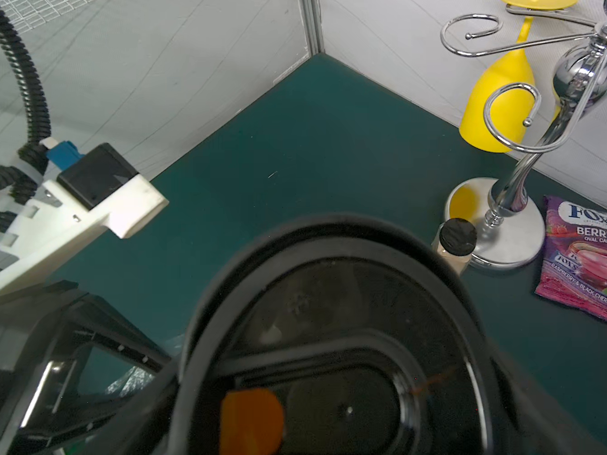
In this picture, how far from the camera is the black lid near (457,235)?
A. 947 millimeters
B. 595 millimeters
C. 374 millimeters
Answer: C. 374 millimeters
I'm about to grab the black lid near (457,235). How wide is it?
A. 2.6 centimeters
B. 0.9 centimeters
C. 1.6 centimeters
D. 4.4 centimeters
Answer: D. 4.4 centimeters
